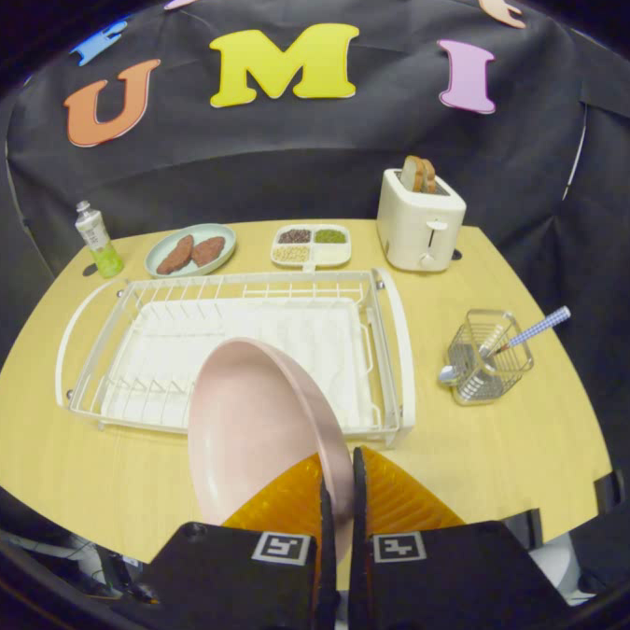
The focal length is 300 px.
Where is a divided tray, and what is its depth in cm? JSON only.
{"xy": [311, 245], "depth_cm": 60.3}
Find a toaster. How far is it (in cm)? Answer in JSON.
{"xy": [420, 220], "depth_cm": 46.0}
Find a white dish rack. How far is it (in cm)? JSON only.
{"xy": [167, 346], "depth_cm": 40.2}
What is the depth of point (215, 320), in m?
0.441
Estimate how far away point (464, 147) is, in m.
0.604
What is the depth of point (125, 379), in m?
0.355
